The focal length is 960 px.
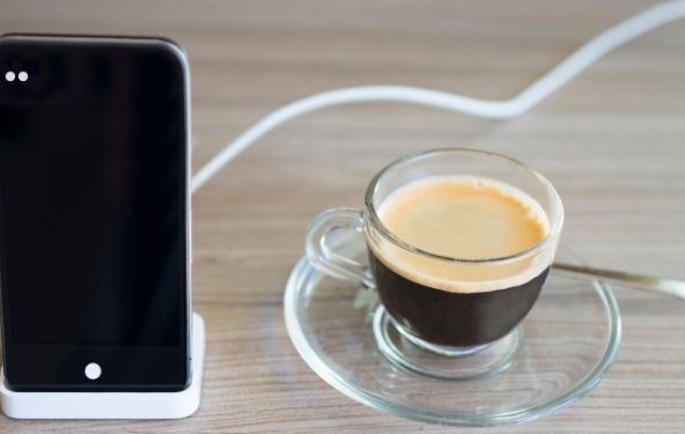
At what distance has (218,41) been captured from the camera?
0.82m

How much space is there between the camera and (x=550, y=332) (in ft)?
1.73

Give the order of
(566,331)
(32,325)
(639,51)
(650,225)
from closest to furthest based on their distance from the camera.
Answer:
(32,325), (566,331), (650,225), (639,51)

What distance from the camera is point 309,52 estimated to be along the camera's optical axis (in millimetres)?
810

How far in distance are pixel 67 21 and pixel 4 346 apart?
47cm

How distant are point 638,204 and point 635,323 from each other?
0.44 feet

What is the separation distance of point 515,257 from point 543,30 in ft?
1.54

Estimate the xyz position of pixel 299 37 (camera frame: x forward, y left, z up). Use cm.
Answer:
(83, 4, 15)

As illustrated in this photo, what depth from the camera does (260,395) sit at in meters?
0.48

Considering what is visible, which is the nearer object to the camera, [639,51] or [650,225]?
[650,225]

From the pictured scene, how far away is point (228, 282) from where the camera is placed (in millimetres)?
558

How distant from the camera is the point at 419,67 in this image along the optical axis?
0.80m

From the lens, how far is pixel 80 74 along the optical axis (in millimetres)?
395

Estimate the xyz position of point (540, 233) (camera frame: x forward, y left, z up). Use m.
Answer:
(0.50, -0.10, -0.01)

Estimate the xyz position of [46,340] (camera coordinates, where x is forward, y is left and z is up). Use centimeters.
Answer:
(44, 14, -6)

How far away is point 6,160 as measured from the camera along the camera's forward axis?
0.41 meters

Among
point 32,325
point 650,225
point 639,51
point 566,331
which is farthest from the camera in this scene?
point 639,51

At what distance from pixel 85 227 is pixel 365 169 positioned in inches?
11.3

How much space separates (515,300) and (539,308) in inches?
3.2

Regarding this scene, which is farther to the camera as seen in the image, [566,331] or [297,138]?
[297,138]

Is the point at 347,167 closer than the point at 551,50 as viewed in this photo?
Yes

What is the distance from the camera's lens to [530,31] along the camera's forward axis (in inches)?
34.0

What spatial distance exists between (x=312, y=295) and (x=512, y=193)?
0.41 ft
